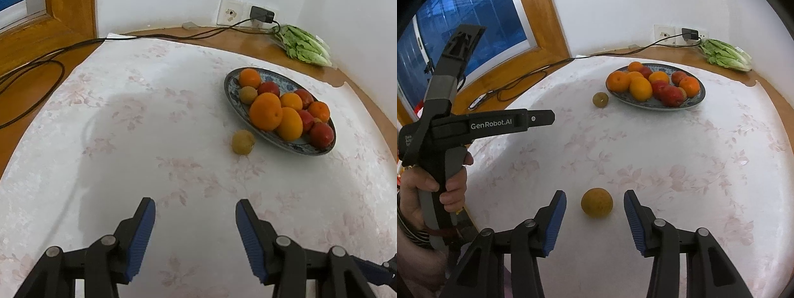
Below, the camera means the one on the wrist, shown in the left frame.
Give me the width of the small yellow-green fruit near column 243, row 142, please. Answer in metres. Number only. 0.023
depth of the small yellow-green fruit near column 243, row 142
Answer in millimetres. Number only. 183
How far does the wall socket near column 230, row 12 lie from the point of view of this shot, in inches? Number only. 18.0
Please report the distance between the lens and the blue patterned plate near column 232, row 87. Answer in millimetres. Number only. 250
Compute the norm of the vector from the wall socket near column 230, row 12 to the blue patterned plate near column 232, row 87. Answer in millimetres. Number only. 386
